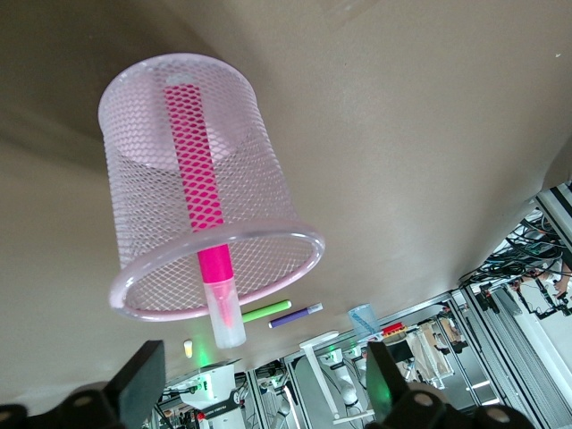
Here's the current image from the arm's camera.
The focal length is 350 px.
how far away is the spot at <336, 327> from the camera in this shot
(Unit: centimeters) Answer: Around 145.8 cm
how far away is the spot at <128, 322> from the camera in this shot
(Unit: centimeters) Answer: Around 46.5 cm
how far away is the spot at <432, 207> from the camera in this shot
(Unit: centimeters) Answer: Around 46.5 cm
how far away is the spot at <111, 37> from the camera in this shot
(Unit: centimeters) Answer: Around 13.7 cm
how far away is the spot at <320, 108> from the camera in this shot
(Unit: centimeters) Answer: Around 21.8 cm
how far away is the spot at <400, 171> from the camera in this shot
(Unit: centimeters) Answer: Around 33.6 cm
